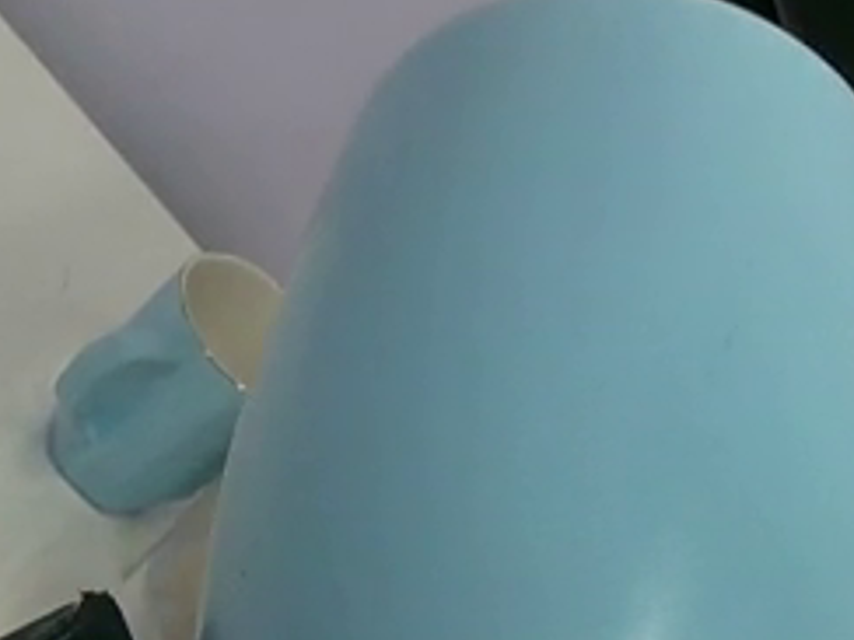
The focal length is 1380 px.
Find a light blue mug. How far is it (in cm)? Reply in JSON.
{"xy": [558, 606], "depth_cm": 11.0}
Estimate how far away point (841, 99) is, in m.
0.169
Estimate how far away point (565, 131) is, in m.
0.145
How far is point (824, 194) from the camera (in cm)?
15.2
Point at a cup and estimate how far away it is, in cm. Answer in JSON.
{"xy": [155, 393], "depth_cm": 57.6}
